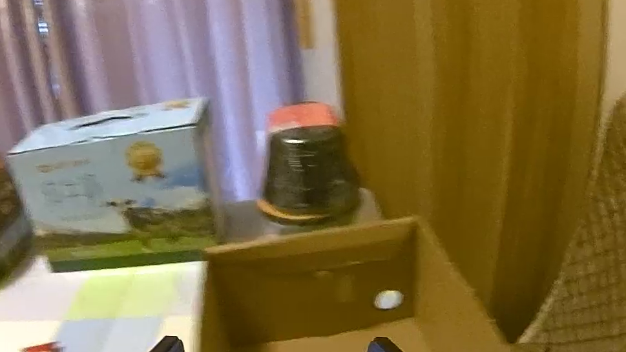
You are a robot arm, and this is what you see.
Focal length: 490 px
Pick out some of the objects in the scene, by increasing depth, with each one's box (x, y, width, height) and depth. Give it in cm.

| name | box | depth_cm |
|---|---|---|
| dark plastic container | [257, 102, 103, 123] | 56.2 |
| blue green carton | [8, 98, 214, 173] | 61.1 |

